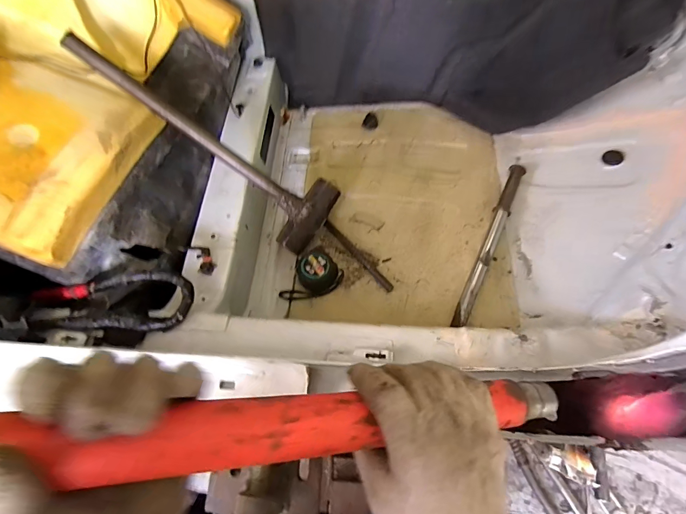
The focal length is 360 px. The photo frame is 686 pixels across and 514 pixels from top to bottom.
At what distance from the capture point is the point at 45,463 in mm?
168

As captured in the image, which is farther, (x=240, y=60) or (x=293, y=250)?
(x=240, y=60)

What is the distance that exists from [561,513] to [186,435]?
33.95 inches

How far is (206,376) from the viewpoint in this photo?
43.7 cm

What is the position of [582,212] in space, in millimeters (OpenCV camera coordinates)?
(387, -72, 586)

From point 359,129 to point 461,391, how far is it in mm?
613

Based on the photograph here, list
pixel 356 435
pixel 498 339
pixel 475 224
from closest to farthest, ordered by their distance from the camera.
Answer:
pixel 356 435 < pixel 498 339 < pixel 475 224

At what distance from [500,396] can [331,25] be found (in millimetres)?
697

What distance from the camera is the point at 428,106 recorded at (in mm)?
735

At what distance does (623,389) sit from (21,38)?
0.987 meters

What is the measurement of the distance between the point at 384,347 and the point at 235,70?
59.8cm

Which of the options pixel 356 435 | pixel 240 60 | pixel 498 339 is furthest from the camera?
pixel 240 60

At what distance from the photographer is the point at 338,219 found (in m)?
0.665

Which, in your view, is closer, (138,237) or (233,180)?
(138,237)

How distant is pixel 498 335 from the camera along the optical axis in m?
0.451

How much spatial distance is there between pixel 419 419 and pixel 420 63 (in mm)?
682

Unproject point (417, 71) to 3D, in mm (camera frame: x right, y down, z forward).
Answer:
(148, -367, 717)

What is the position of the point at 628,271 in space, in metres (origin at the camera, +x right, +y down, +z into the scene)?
(0.407, 0.021, 0.517)

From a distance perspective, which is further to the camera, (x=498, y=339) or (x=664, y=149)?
(x=664, y=149)

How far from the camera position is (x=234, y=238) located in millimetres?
572

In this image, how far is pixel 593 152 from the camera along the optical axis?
24.61 inches

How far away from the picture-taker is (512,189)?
0.619m

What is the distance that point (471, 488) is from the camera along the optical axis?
8.76 inches
